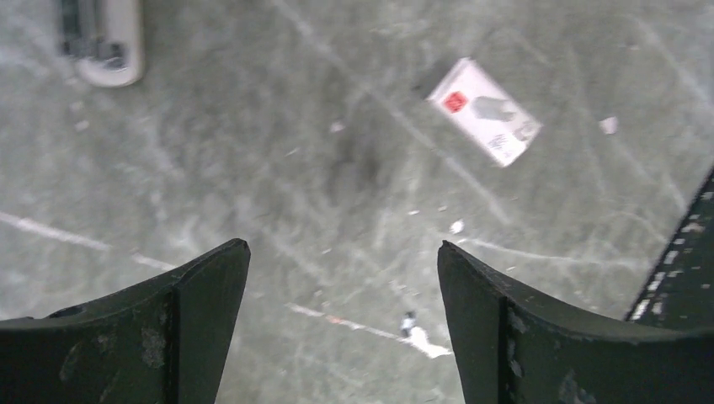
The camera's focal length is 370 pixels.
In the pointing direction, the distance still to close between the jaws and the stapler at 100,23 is 99 millimetres.
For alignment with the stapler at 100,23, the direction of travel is left.
